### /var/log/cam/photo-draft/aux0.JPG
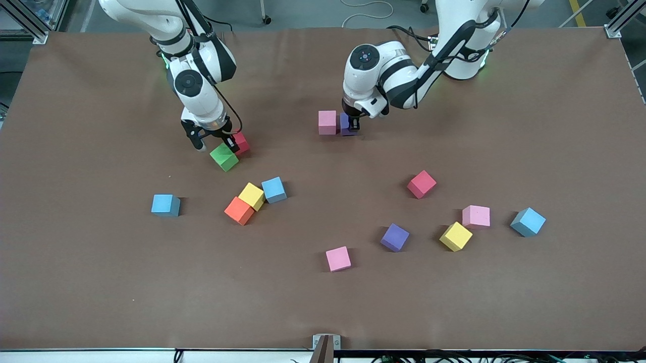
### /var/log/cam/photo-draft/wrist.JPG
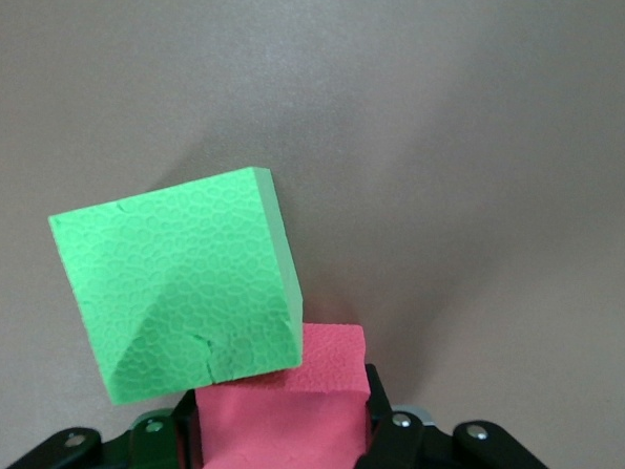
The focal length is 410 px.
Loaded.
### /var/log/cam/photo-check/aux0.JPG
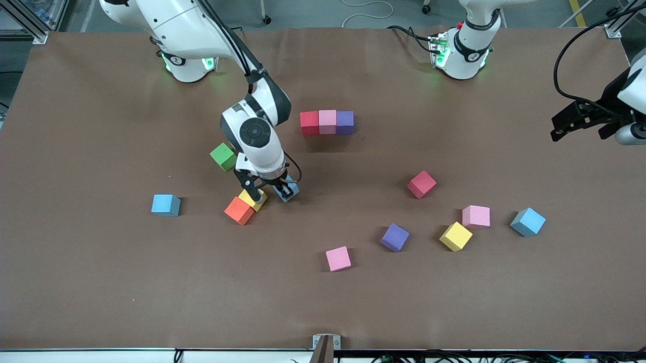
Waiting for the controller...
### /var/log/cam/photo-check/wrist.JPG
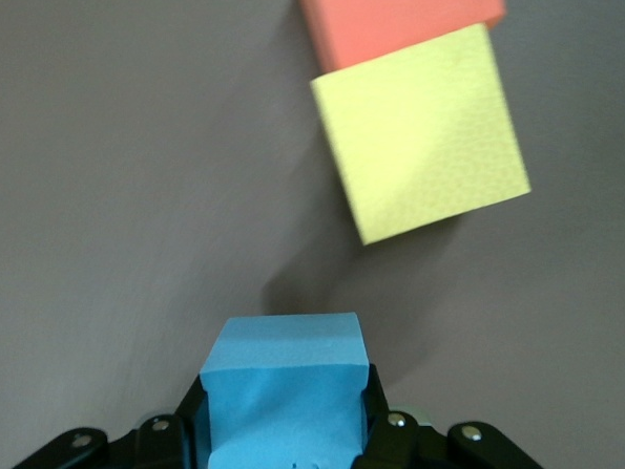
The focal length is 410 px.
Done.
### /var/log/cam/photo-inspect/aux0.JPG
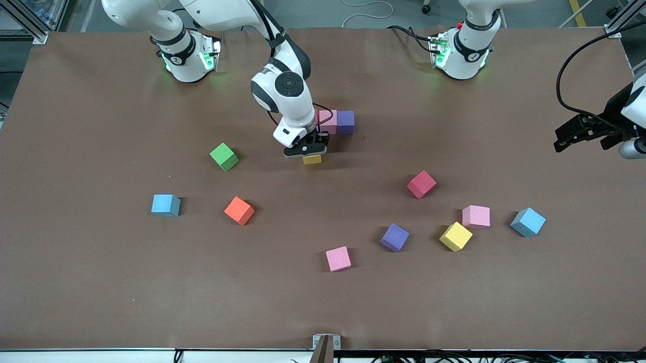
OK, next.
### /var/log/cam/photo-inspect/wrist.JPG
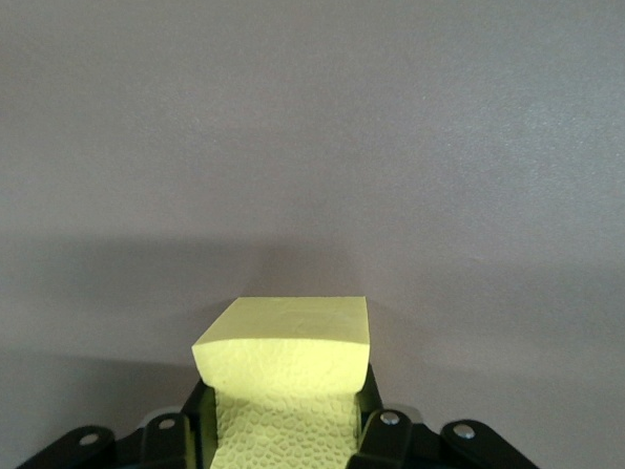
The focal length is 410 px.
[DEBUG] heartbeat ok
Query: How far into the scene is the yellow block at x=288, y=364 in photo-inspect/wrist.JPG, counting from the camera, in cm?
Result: 12
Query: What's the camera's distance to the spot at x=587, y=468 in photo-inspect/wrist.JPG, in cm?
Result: 19
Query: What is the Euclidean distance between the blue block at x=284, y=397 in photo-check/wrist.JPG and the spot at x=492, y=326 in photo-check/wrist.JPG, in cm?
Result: 13
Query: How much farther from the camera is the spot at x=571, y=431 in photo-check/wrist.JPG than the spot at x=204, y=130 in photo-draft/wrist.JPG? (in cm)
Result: 5
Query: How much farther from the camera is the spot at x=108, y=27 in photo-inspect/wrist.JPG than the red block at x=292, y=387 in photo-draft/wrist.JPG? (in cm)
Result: 7
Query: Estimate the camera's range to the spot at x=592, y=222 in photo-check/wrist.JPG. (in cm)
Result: 20
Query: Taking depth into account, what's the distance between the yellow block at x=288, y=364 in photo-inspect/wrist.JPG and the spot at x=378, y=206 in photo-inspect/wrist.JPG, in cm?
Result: 9
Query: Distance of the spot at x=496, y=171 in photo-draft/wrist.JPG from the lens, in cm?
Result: 17
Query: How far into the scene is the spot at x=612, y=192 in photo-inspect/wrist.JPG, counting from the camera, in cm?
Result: 18
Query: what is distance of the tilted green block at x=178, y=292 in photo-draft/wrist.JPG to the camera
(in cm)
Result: 11
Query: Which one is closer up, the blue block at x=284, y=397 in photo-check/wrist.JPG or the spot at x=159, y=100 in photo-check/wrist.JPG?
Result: blue block at x=284, y=397 in photo-check/wrist.JPG
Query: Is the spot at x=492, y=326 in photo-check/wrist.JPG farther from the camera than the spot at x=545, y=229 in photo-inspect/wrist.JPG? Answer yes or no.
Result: Yes
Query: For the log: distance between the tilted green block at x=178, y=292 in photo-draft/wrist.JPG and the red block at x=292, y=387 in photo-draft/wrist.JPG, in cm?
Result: 5
